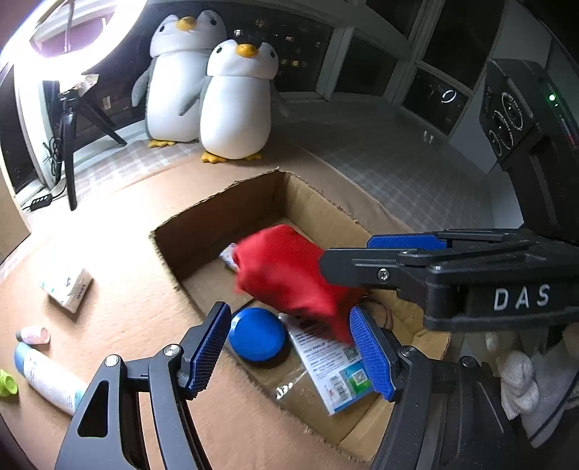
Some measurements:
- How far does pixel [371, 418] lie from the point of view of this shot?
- It's about 153 millimeters away.
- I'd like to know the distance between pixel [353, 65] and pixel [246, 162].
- Roughly 823 millimeters.
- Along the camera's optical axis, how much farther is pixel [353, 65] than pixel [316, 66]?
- I'd say 107 millimeters.
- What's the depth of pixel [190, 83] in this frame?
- It's about 262 millimeters away.
